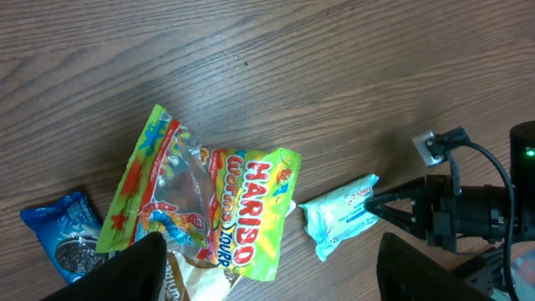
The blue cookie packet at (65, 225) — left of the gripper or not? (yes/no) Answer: Yes.
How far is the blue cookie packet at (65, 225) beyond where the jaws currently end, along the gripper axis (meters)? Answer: 0.137 m in the pointing direction.
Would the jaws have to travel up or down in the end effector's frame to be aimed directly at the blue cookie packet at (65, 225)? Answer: Go down.
